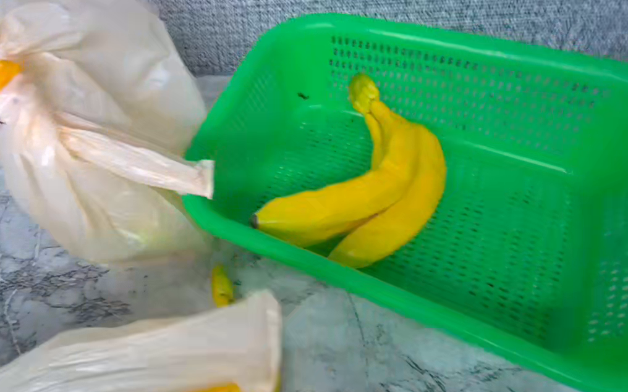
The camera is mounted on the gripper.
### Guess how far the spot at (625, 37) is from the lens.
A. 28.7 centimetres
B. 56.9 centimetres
B.

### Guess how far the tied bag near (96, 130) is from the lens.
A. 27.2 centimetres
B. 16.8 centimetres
A.

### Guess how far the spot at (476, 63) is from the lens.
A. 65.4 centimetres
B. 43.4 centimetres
B.

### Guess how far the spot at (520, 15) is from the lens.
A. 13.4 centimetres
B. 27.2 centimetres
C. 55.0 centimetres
C.

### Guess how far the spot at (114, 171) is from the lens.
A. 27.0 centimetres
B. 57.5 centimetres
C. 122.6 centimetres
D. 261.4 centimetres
A.

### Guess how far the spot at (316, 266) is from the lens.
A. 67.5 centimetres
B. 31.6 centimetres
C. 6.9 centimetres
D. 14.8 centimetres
B.

